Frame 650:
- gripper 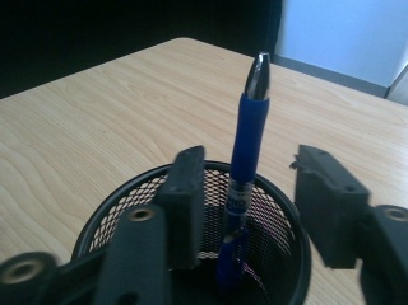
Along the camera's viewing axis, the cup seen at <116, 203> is 11.4 cm out.
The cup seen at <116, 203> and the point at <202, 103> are 27.7 cm apart.
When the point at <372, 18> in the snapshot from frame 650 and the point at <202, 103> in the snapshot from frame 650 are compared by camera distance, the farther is the point at <372, 18> in the snapshot from frame 650.
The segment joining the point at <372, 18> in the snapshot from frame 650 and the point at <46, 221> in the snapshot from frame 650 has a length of 169.8 cm.
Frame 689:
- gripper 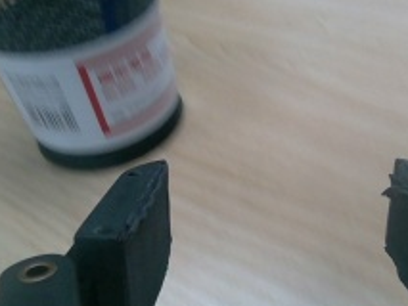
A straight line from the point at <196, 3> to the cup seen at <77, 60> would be 20.0 cm long.
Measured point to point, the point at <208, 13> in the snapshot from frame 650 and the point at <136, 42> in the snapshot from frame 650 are 44.3 cm apart.
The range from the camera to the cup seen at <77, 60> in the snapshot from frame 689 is 17.7 cm.
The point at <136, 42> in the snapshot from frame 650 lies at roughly 124.3 cm from the camera.
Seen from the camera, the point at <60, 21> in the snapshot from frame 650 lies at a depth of 99.9 cm.
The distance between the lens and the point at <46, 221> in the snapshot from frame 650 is 24.1 cm.
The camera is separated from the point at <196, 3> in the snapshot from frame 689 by 35.2 cm.
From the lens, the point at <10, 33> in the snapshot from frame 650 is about 91.8 cm away.
